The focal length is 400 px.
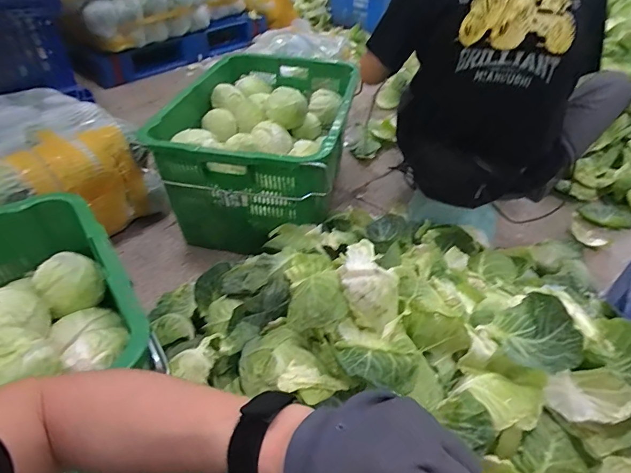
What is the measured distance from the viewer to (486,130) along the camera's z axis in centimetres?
92.6

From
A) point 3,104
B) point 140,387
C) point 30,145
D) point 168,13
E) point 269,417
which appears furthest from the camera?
point 168,13

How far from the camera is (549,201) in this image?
4.424ft

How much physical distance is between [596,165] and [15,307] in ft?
5.711

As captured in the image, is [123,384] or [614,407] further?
[614,407]

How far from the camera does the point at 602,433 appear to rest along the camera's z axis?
2.135 ft

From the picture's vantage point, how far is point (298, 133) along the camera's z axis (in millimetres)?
1304

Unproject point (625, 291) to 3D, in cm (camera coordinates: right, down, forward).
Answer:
(72.1, 12.8, 93.7)

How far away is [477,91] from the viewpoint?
0.889m

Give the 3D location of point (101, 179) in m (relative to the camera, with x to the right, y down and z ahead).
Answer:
(-0.568, -0.151, 1.068)

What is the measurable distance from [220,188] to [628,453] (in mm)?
943

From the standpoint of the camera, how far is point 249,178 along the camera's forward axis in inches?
38.51

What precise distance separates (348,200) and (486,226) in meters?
0.470

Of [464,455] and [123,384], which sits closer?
[464,455]

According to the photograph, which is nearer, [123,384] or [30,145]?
[123,384]

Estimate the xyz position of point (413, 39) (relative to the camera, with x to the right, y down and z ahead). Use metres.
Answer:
(0.249, -0.500, 1.022)

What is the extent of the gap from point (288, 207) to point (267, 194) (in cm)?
6.4

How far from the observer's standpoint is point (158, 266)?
1148 millimetres

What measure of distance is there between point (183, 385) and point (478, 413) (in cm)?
47.4

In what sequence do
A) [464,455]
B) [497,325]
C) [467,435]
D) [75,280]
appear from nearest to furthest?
[464,455] < [467,435] < [497,325] < [75,280]

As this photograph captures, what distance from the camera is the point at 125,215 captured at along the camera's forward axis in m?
1.228

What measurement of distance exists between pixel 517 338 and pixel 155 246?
981 millimetres

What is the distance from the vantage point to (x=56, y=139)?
105.2 centimetres
